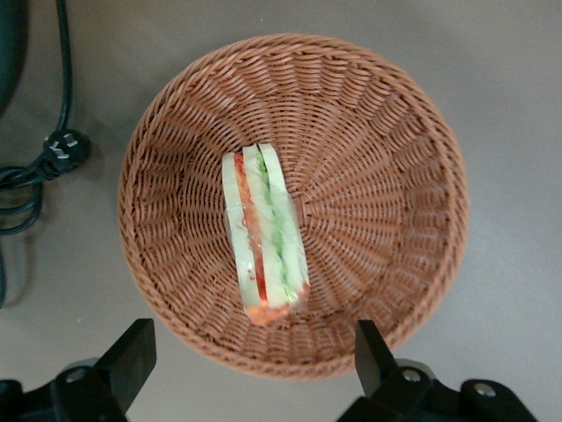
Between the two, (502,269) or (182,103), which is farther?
(502,269)

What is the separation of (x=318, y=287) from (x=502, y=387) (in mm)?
240

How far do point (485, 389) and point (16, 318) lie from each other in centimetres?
45.3

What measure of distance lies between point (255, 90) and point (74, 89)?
18.3 cm

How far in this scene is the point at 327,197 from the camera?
318mm

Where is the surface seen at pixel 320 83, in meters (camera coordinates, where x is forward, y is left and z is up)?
(0.293, -0.032, 0.114)

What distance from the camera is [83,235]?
0.35 m

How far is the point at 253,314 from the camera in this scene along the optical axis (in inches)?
8.84

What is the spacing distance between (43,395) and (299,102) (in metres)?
0.28

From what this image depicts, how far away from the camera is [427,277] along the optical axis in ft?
0.95

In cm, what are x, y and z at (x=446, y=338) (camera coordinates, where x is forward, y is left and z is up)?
(34.7, -16.7, -12.5)

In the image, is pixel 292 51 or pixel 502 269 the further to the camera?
pixel 502 269

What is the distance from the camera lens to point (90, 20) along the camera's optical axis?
322mm

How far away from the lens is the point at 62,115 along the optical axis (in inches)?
12.96

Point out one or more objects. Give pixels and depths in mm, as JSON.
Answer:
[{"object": "sandwich", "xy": [263, 234], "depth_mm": 243}]

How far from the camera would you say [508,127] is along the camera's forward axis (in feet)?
1.03

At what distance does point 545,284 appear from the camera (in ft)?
1.09
